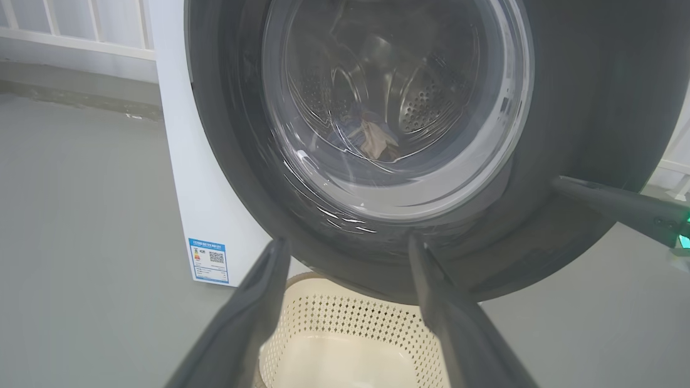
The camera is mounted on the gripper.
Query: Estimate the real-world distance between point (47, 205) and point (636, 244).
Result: Approximately 1920 mm.
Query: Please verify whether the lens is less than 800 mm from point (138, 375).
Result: Yep.
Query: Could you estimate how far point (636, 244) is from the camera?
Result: About 1087 mm from the camera.
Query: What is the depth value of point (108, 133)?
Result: I'd say 1163 mm.
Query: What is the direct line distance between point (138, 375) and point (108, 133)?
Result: Around 1010 mm, point to point.
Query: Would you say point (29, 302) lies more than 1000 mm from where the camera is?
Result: Nope.
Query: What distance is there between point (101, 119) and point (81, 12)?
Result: They're about 433 mm apart.
